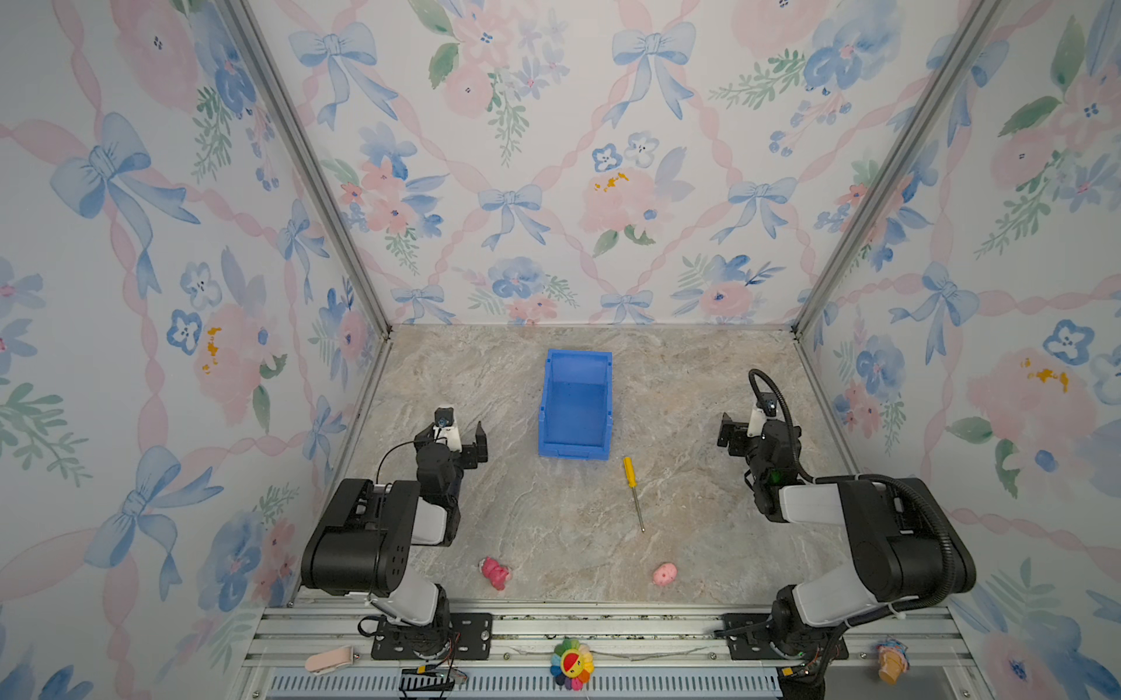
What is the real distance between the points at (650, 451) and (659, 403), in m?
0.135
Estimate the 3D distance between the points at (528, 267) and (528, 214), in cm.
14.2
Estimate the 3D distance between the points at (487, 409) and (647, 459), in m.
0.396
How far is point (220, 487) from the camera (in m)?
0.669
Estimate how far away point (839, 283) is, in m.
1.094
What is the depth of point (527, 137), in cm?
87.4
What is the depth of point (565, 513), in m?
0.895
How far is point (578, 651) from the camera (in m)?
0.733
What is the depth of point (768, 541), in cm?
86.4
